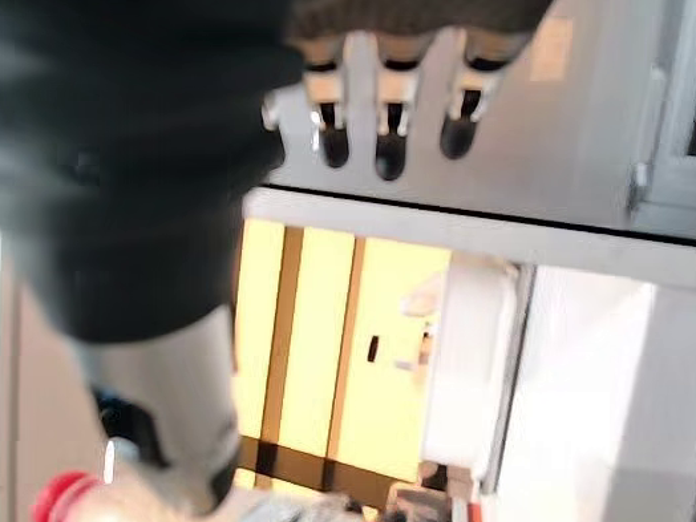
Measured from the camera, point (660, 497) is 235 millimetres away.
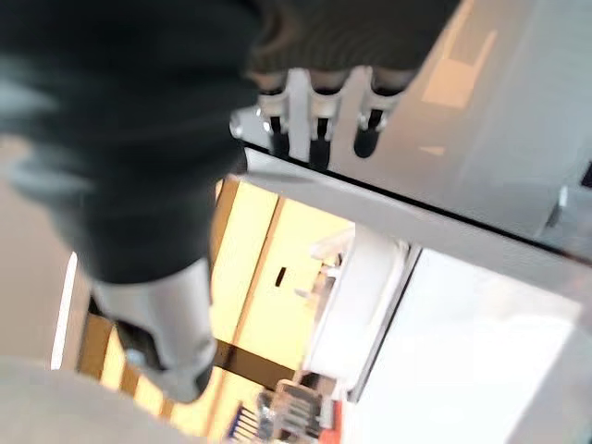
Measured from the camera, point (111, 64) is 45 millimetres away.
